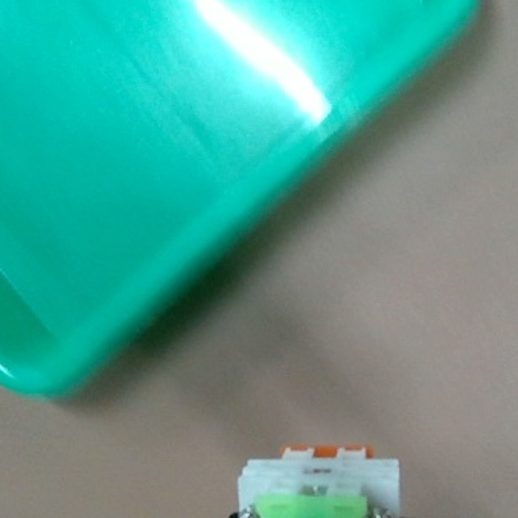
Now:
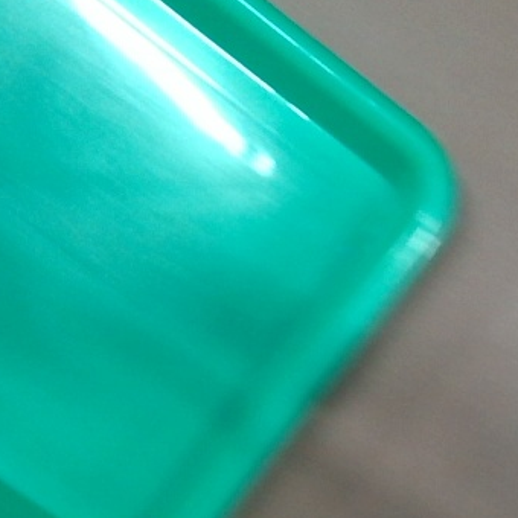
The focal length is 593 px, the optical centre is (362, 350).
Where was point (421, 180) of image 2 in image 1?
out of view
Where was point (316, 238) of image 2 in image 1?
[324, 37]
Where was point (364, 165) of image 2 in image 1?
out of view
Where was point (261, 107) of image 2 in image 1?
out of view
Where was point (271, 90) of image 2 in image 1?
out of view
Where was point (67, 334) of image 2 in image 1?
[58, 101]
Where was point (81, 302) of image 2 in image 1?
[78, 70]
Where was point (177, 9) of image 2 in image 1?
out of view
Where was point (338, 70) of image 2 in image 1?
out of view
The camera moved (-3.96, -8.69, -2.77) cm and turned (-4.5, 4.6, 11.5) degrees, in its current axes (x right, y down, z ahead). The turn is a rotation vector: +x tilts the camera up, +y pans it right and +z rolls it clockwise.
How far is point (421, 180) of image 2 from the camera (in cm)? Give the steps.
Same point in image 1: out of view, so can't triangulate
Depth ≈ 22.0 cm
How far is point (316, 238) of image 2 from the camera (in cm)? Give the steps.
Same point in image 1: (324, 37)
Lens distortion: small
With the camera's turn undone = (324, 37) rotated by (4.5, -4.6, -11.5) degrees = (203, -10)
Parallax in y = -10 - 238 = -248 px
Pixels from centre = -10 - 350 = -360 px
Depth = (focal length · move down - pixels from centre · move ahead) / parallax = (593 · (-8.69) - (-360) · (-2.77)) / (-248) = (-5153.17 - 997.2) / (-248) = -6150.37 / (-248) = 24.8 cm
